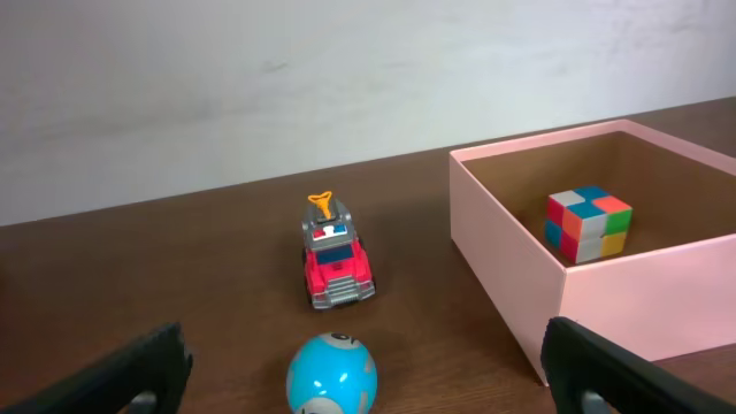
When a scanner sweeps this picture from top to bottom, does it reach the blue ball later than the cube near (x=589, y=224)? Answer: Yes
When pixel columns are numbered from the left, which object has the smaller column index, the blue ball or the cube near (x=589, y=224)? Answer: The blue ball
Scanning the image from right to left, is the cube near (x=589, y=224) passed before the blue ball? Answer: Yes
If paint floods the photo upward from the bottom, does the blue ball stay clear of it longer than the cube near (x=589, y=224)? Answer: No
